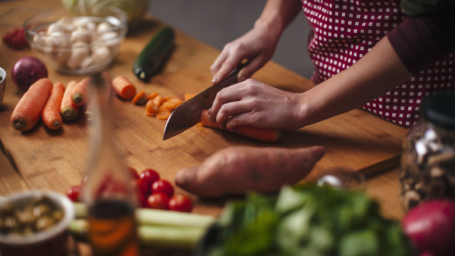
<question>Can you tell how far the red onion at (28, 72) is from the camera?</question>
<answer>Depth: 120 cm.</answer>
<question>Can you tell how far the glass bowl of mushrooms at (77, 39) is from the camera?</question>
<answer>Depth: 129 cm.</answer>
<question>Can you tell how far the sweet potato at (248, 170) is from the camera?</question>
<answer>Depth: 89 cm.</answer>
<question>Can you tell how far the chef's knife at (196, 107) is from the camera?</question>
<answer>Depth: 107 cm.</answer>
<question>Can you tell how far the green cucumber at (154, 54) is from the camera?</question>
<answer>Depth: 131 cm.</answer>
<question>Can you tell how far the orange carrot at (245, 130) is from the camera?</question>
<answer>Depth: 104 cm.</answer>
